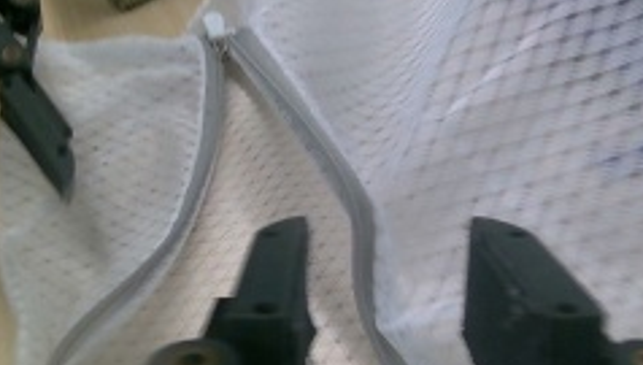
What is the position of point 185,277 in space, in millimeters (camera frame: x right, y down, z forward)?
(-47, 33, 204)

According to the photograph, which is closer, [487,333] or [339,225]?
[487,333]

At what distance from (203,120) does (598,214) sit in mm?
160

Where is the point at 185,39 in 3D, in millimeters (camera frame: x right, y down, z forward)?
(-66, -69, 293)

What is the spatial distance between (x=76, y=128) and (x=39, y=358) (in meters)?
0.12

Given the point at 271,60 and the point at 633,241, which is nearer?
the point at 633,241

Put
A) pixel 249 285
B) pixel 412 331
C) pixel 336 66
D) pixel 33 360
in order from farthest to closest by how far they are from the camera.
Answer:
pixel 336 66 → pixel 33 360 → pixel 412 331 → pixel 249 285

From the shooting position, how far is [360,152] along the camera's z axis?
22.1 centimetres

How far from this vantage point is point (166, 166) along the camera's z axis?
24.4cm

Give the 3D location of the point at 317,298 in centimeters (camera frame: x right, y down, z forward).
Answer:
(-0.1, 3.7, 18.3)

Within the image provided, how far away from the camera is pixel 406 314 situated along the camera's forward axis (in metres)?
0.17

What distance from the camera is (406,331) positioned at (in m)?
0.17

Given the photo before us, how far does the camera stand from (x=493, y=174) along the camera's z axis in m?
0.20

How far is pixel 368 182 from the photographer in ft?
0.69

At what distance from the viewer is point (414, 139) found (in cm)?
21.5

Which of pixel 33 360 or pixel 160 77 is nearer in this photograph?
pixel 33 360

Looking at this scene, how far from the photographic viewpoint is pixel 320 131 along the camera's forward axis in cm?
23.2

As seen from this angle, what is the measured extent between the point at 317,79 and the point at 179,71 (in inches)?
2.72

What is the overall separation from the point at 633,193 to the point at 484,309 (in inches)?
4.45

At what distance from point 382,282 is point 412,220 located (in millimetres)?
25

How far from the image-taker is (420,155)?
208 millimetres

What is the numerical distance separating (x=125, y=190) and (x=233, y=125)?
0.05m

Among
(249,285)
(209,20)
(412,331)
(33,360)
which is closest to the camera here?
(249,285)
